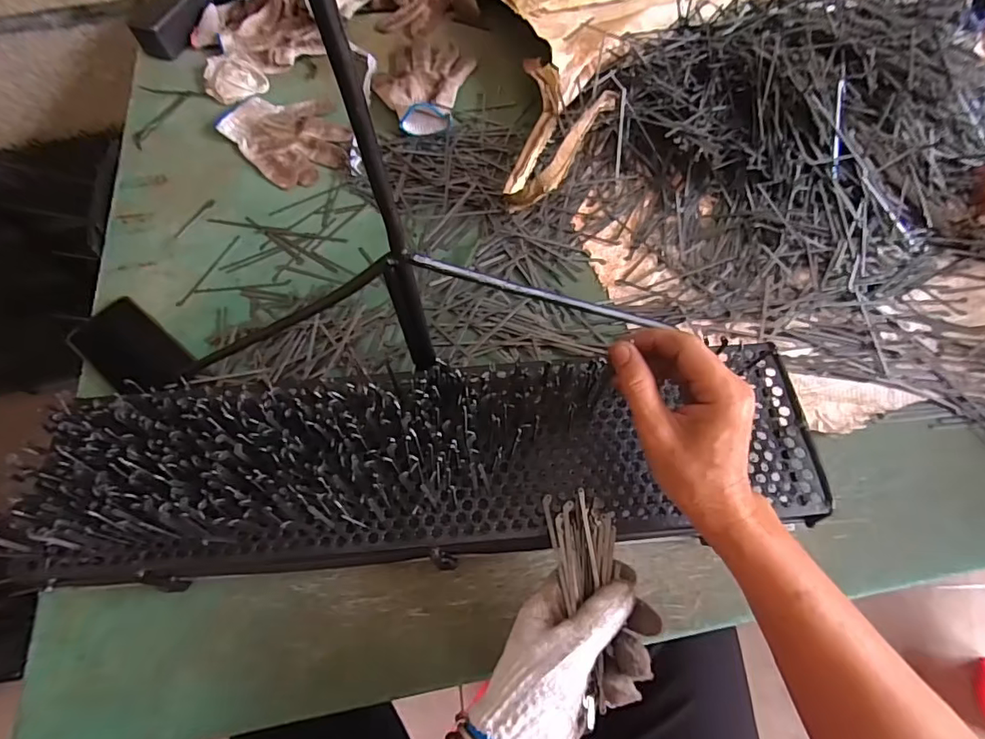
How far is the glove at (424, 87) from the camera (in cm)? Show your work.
Edge pixels: (451, 42), (407, 133)
Real size: about 13.8 cm
Size in pixels = sqrt((451 - 407)^2 + (133 - 42)^2) = 101 px
Focal length: about 510 px
Distance from the camera = focal length * real size / size in pixels = 510 * 13.8 / 101 = 69.7 cm
